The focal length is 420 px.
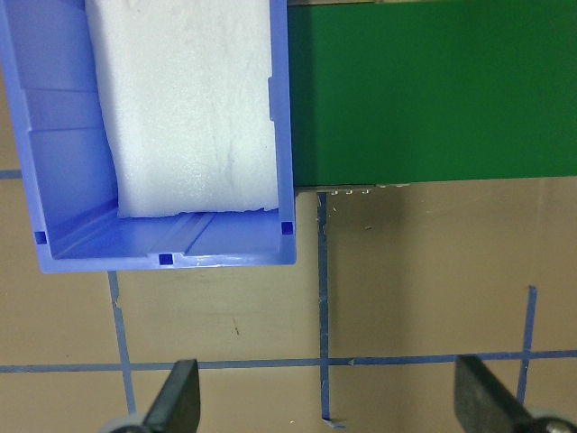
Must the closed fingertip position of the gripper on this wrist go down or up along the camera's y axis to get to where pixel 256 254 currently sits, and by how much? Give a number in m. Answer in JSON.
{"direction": "up", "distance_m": 0.029}

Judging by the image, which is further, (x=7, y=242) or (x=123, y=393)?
(x=123, y=393)

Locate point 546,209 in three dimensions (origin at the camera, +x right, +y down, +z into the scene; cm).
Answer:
(27.8, -0.9, 45.4)

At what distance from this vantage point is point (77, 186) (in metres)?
0.36

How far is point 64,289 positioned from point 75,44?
27.2 centimetres

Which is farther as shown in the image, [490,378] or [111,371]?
[111,371]

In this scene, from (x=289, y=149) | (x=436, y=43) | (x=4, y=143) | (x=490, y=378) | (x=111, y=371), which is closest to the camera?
(x=490, y=378)

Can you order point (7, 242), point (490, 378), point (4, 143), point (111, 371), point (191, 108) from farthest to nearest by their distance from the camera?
point (111, 371)
point (7, 242)
point (4, 143)
point (191, 108)
point (490, 378)

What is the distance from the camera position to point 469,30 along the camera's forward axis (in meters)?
0.34

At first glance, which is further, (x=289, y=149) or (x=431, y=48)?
(x=431, y=48)

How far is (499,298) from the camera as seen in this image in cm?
48.1

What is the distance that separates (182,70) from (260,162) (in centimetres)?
11.1

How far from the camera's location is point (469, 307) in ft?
1.59

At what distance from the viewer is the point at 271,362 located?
1.654 feet

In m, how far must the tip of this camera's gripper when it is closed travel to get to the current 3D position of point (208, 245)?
0.20

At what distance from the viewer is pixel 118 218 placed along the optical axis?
0.42 meters

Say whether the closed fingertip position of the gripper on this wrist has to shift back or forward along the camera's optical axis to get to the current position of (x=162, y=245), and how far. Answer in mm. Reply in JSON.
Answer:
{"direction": "forward", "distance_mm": 181}

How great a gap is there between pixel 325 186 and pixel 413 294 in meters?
0.19

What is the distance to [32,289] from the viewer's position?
0.48m

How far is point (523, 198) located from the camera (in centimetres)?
45.2

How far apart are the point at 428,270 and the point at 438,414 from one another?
194 mm

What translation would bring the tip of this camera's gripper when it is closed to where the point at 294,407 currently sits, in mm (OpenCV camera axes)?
(-8, 178, 359)

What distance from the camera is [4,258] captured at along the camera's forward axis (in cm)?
47.4

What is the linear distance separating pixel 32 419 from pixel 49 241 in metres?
0.35

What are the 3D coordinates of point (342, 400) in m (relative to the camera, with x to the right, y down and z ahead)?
(0.063, 0.225, 0.516)

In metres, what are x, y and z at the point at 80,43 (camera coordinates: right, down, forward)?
(-0.188, -0.156, 0.373)

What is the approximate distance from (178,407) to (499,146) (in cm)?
34.6
